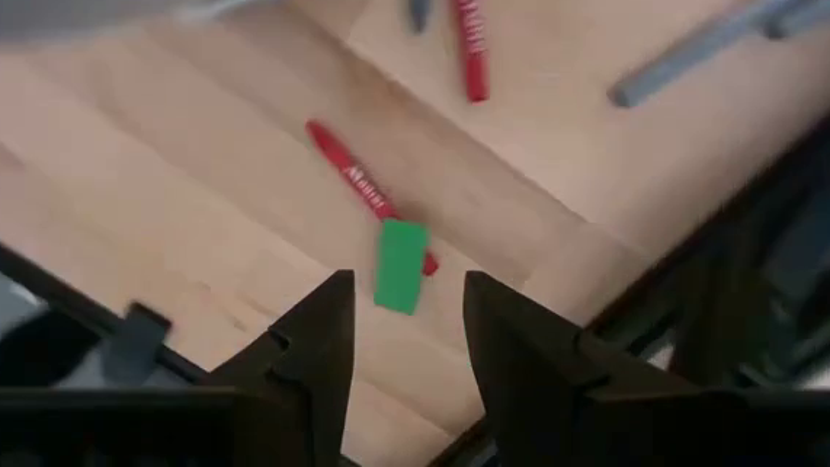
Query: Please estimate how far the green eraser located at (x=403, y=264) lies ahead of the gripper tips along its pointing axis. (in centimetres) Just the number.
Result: 9.2
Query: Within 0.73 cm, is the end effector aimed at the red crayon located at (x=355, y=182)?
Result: No
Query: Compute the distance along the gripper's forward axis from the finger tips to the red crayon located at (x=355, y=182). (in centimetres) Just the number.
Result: 9.9
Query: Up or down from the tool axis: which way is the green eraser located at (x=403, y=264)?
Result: down
